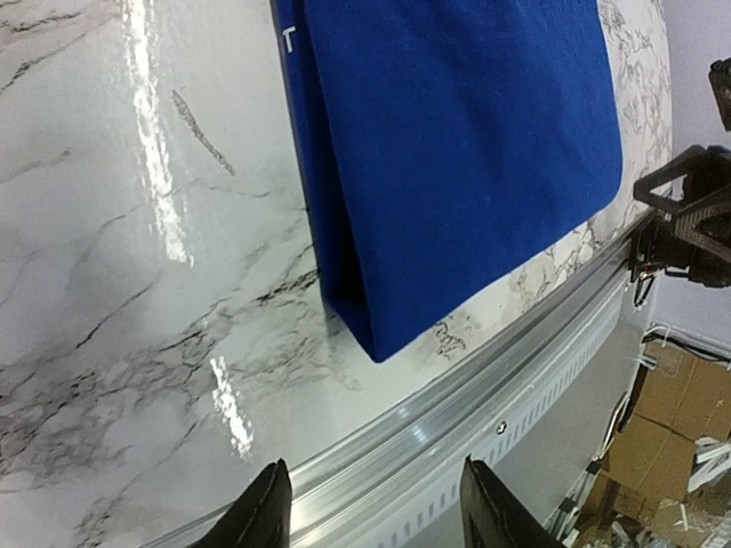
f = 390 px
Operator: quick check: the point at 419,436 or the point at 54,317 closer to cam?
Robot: point at 54,317
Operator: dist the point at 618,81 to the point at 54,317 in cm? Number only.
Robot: 39.7
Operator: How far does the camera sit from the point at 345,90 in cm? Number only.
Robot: 9.9
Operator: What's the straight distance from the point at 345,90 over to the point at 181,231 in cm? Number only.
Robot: 5.9
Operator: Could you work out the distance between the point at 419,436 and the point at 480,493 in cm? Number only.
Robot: 11.6
